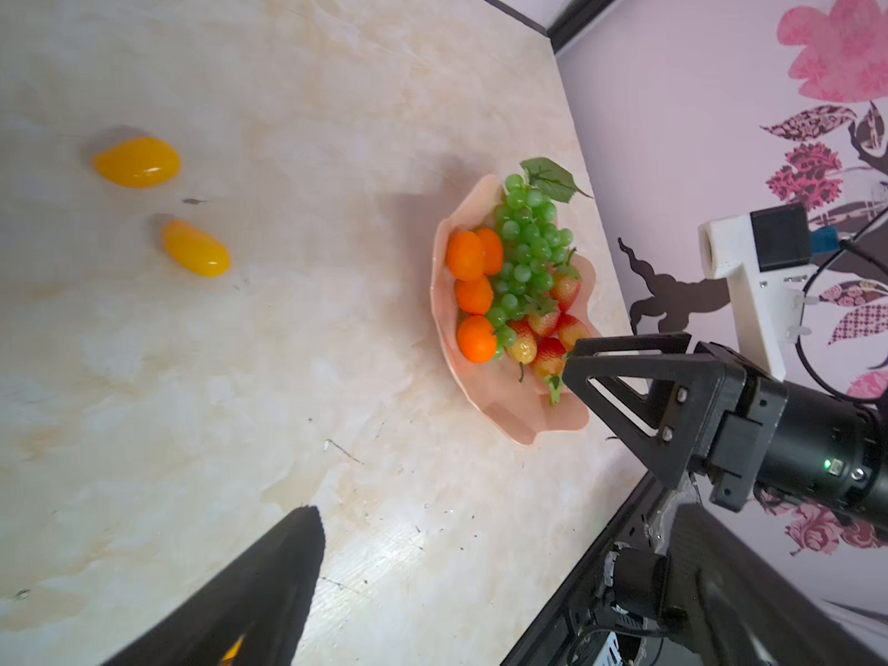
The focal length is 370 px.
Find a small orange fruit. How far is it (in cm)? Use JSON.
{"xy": [464, 246], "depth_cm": 32.7}
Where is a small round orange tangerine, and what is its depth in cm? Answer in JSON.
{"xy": [475, 294], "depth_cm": 35.5}
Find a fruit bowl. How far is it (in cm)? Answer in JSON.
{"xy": [512, 400], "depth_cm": 37.4}
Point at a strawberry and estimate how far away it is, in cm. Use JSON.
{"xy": [549, 362], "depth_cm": 39.6}
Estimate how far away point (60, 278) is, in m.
0.197
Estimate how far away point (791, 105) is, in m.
0.529
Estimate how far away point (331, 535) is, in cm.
26.2
